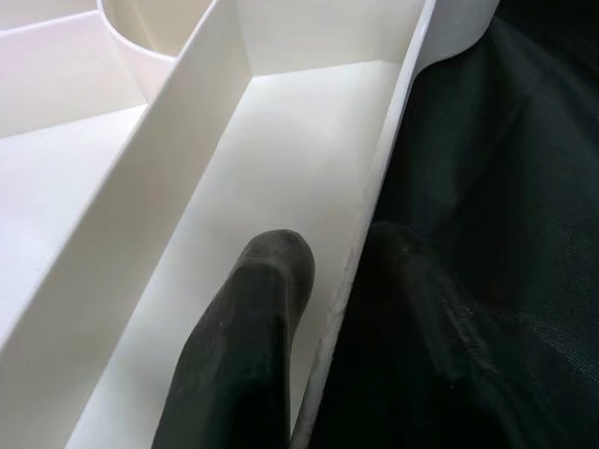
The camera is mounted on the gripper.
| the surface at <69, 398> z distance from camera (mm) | 105 |
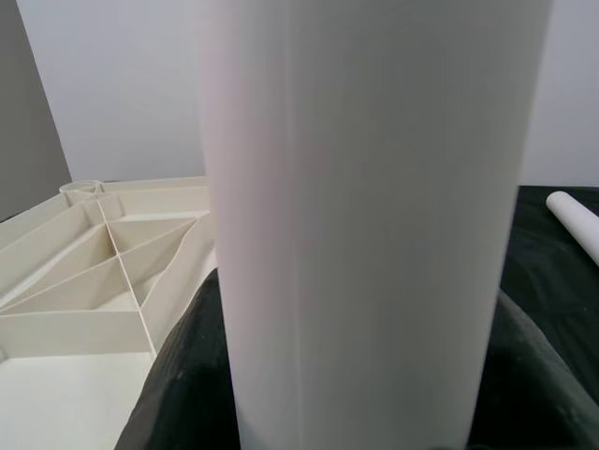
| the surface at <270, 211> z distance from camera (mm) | 54 |
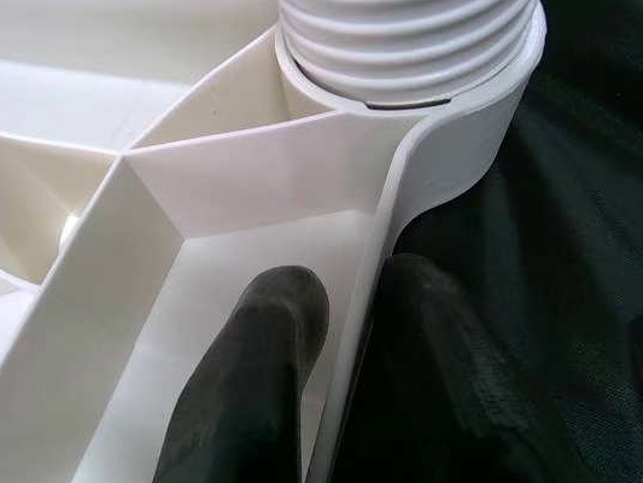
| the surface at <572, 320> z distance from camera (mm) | 107 |
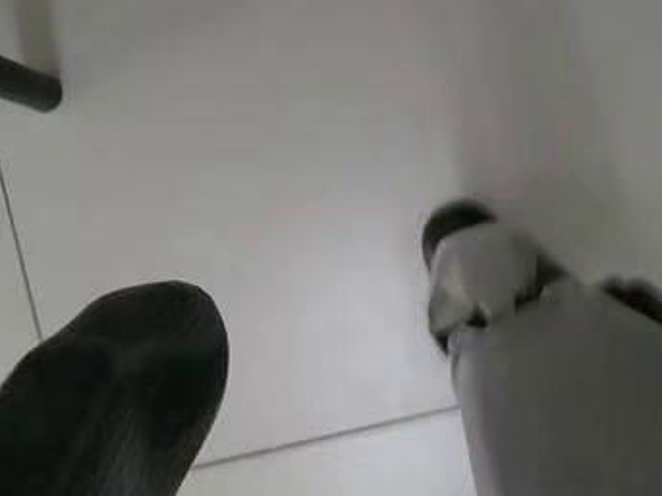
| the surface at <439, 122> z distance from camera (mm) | 611 |
